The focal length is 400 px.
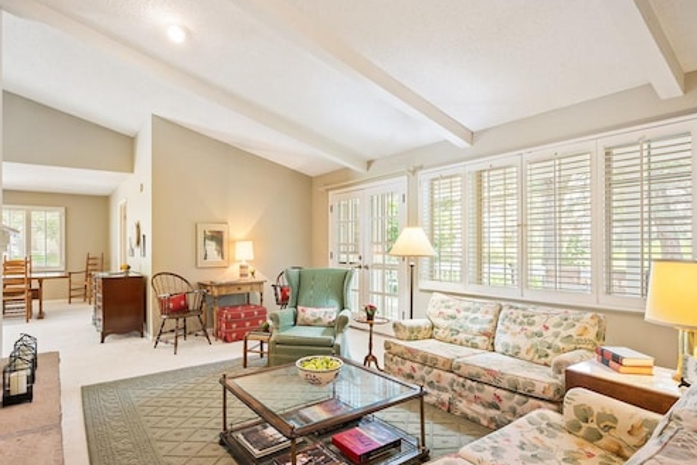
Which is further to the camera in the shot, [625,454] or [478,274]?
[478,274]

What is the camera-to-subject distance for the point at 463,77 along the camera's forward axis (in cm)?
331

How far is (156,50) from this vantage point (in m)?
3.64

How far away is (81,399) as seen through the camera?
3037 mm

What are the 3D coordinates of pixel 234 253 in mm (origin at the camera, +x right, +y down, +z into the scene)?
(-1675, 300, 5677)

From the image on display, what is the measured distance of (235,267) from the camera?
226 inches

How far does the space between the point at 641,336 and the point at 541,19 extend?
2411 millimetres

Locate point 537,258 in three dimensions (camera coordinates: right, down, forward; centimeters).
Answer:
(170, 24, 374)

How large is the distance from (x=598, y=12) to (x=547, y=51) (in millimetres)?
408

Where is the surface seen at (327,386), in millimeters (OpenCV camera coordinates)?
(-140, 977, 2515)

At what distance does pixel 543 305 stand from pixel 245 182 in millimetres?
4156

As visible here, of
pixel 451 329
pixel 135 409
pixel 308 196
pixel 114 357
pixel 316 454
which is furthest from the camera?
pixel 308 196

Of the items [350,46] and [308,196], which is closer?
[350,46]

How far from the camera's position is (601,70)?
305 cm

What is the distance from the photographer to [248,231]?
5.89 m

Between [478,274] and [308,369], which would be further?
[478,274]

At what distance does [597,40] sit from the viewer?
2746mm

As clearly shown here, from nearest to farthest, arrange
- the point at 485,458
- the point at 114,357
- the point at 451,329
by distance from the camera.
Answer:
the point at 485,458 → the point at 451,329 → the point at 114,357

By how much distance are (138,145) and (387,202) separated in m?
3.74

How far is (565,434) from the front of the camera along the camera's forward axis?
75.4 inches

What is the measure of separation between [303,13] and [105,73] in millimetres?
2686

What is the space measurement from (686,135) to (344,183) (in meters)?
3.79

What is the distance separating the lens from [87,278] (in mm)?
7656
